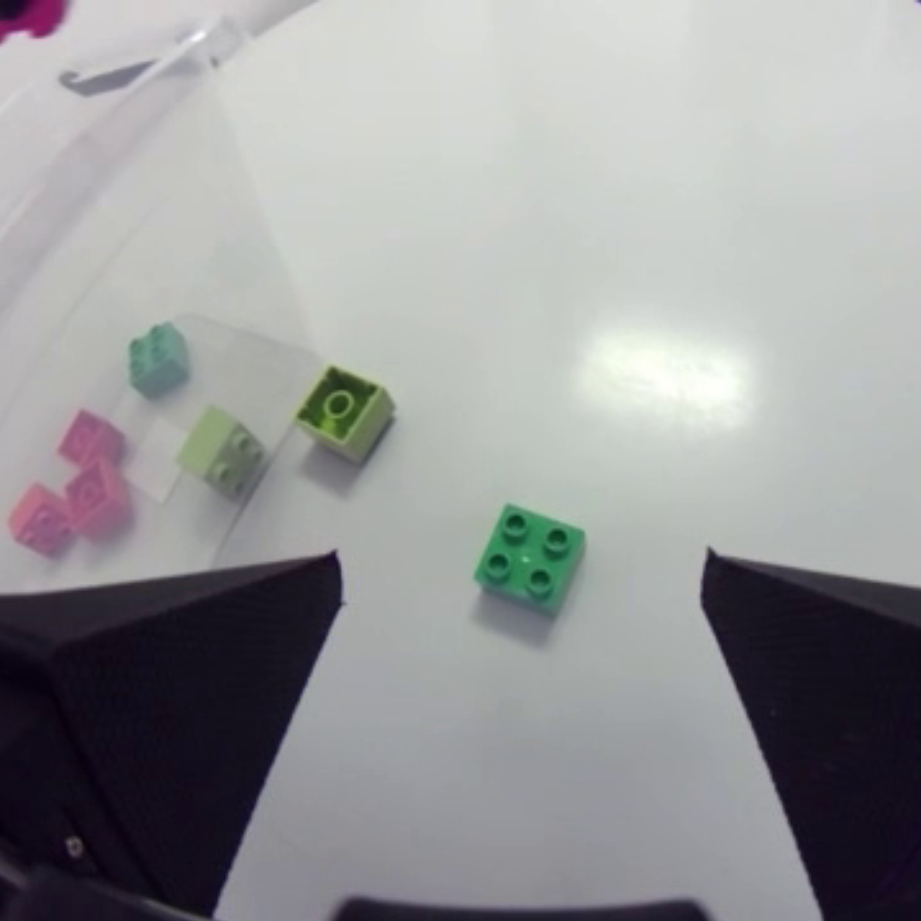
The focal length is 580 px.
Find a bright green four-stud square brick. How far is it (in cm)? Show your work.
Position in the image: (529, 557)
Edge pixels: (488, 540), (573, 576)
Size in pixels = sqrt((573 - 488)**2 + (576 - 540)**2) = 92 px
Actual size ~ 3.4 cm
Distance = focal length * actual size / size in pixels = 580 * 3.4 / 92 = 21.4 cm
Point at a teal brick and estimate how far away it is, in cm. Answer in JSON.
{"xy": [155, 360], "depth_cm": 17.0}
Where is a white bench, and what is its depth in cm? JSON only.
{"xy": [752, 257], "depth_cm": 28.1}
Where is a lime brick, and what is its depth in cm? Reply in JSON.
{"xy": [339, 406], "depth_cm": 25.0}
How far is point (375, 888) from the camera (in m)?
0.165
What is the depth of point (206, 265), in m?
0.179
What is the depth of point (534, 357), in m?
0.267
